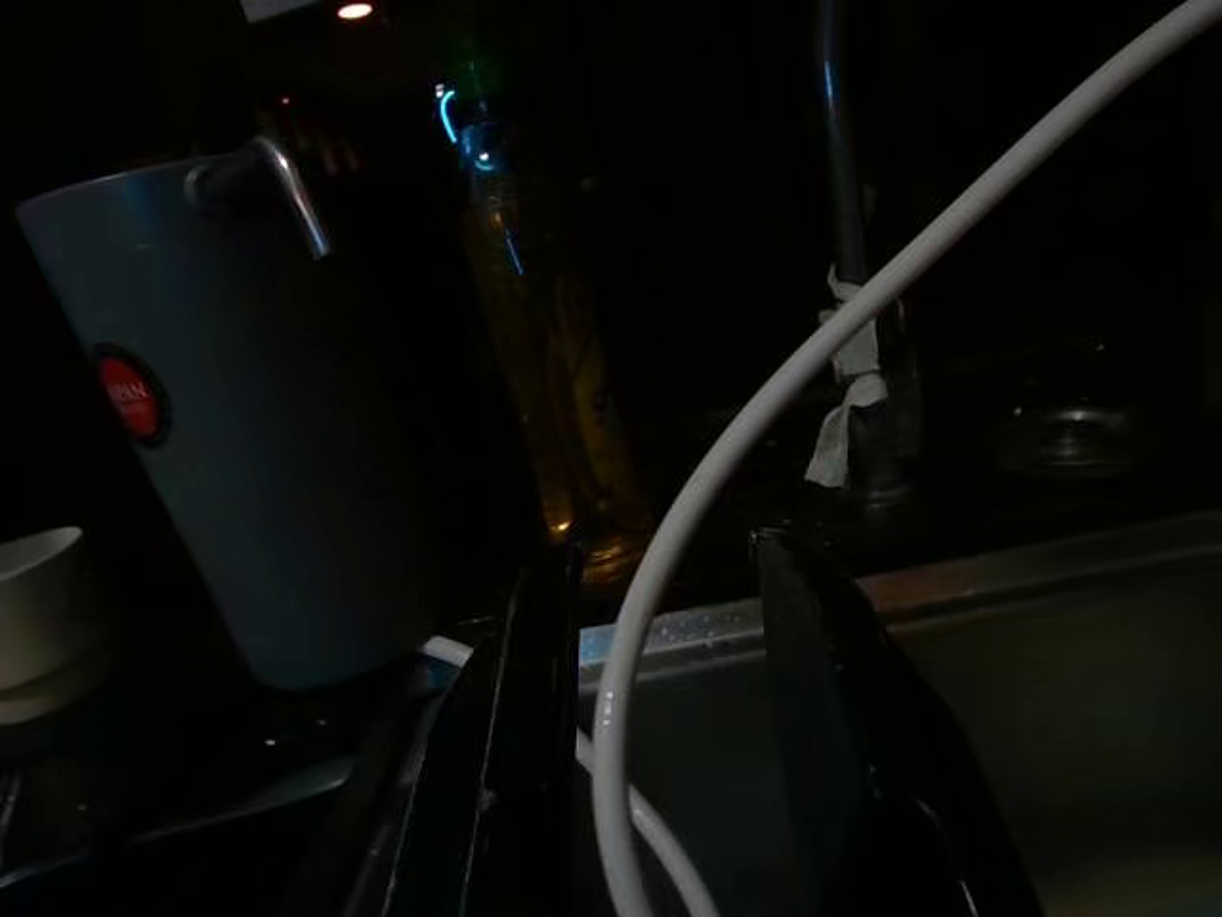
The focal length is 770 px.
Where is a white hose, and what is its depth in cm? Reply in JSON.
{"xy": [1093, 96], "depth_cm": 18.1}
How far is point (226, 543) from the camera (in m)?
0.336
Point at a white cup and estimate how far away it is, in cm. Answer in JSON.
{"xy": [52, 621], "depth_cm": 38.3}
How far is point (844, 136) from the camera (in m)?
0.300
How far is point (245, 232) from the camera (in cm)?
30.2
